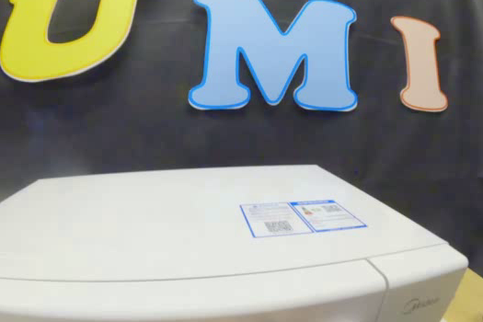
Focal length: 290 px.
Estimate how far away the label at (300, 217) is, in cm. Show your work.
True span ≈ 8.9 cm
Edges: (245, 221), (352, 215)
Span in the image = √((352 − 245)² + (221 − 215)²) = 107 px
Depth = focal length × true span ÷ span in the image = 290 × 8.9 ÷ 107 = 24.1 cm
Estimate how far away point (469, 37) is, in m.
0.579
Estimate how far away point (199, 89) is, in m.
0.484
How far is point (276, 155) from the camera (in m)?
0.566
